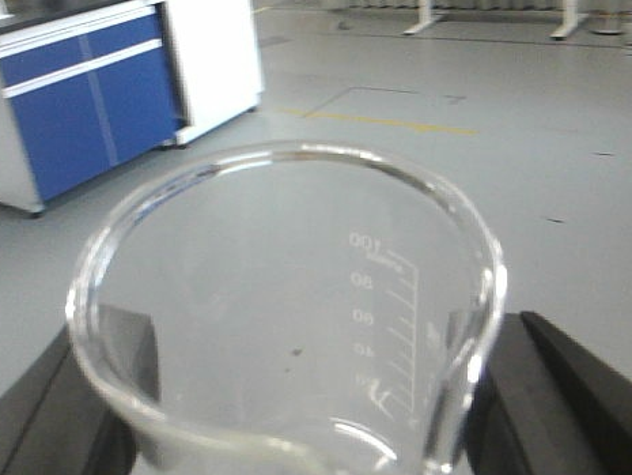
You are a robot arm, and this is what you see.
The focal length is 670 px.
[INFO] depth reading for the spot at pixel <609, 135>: 284.9 cm.
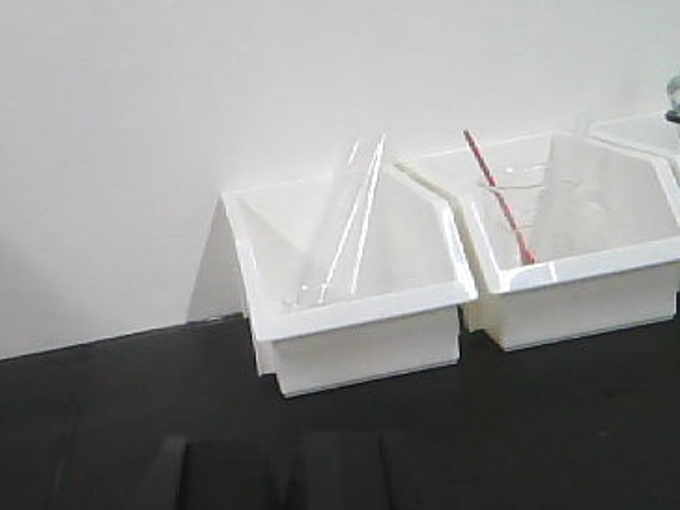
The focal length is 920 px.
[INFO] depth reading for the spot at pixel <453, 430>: 57.8 cm.
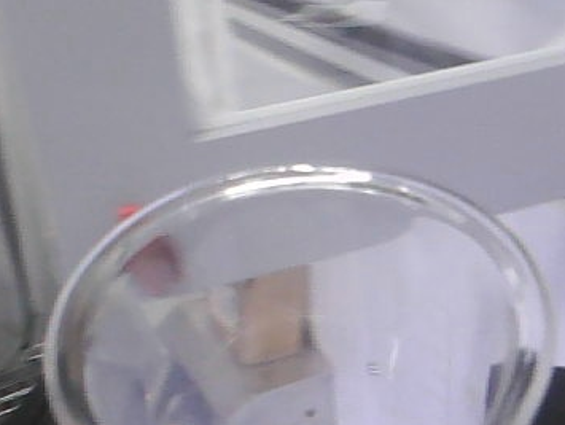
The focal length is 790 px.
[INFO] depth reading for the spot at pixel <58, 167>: 37.4 cm.
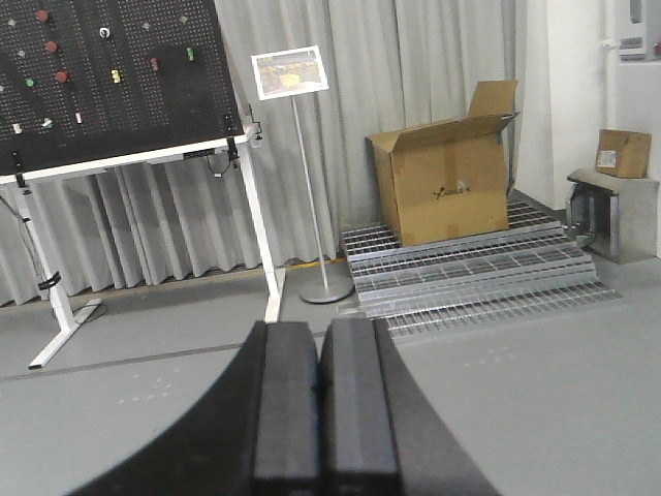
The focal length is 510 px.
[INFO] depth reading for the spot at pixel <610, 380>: 156.2 cm.
